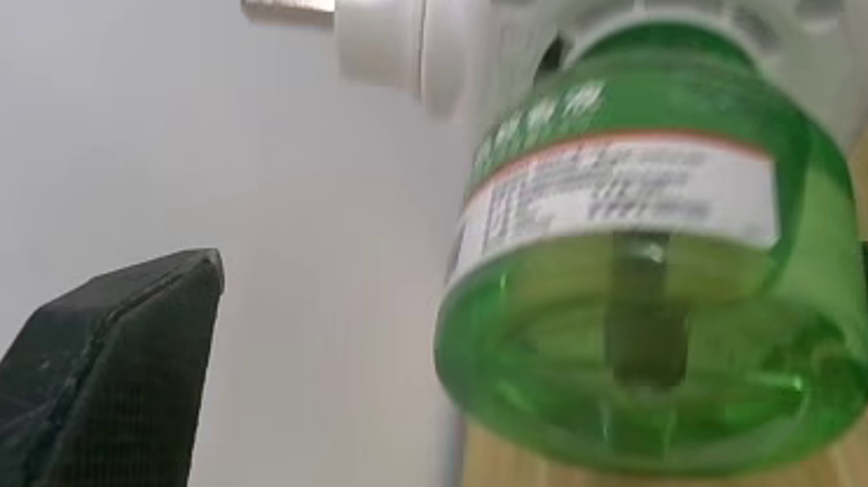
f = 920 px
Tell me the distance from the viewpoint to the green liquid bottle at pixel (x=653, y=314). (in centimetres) about 8.3 centimetres
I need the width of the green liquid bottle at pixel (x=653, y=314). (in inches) about 1.5 inches
